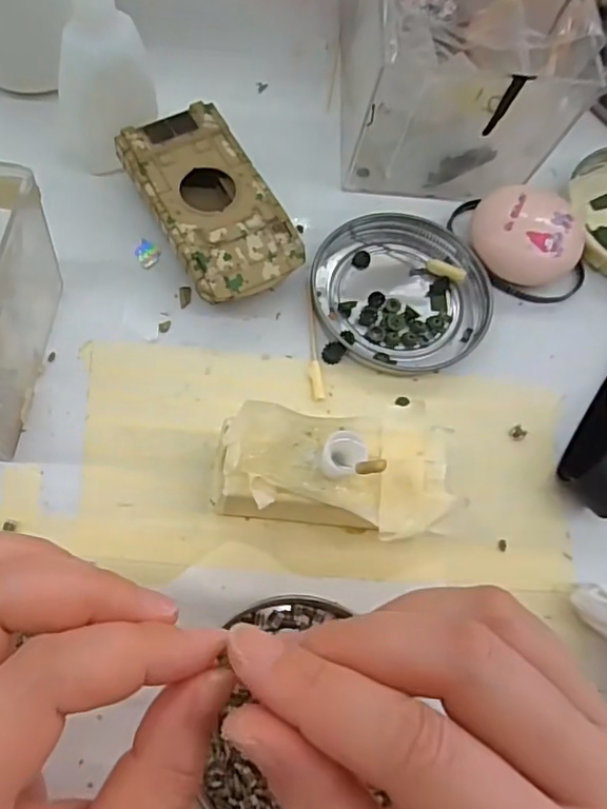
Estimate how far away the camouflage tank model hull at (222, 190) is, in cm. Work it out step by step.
Endpoints: (163, 118), (265, 291)
True span ≈ 9.1 cm
Span in pixels = √((265 - 163)² + (291 - 118)²) = 201 px
Focal length ≈ 610 px
Depth = focal length · true span / span in pixels = 610 · 9.1 / 201 = 27.6 cm
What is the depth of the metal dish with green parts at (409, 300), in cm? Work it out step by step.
Endpoints: (310, 293), (492, 294)
True span ≈ 8.2 cm
Span in pixels = √((492 - 310)² + (294 - 293)²) = 182 px
Depth = focal length · true span / span in pixels = 610 · 8.2 / 182 = 27.5 cm
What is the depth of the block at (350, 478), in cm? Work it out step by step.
Endpoints: (216, 468), (446, 473)
True span ≈ 8.4 cm
Span in pixels = √((446 - 216)² + (473 - 468)²) = 230 px
Depth = focal length · true span / span in pixels = 610 · 8.4 / 230 = 22.3 cm
